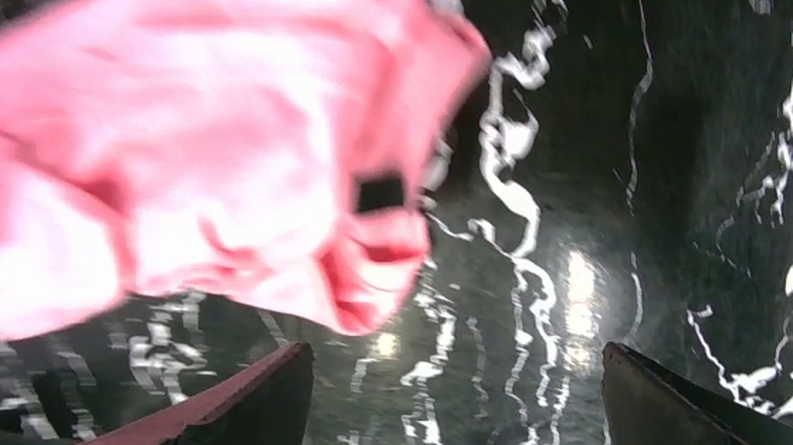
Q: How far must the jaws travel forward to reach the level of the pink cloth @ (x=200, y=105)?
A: The fingertips would draw even with the pink cloth after a forward move of 14.8 centimetres.
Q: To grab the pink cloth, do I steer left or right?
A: Relative to the gripper, the pink cloth is on the left.
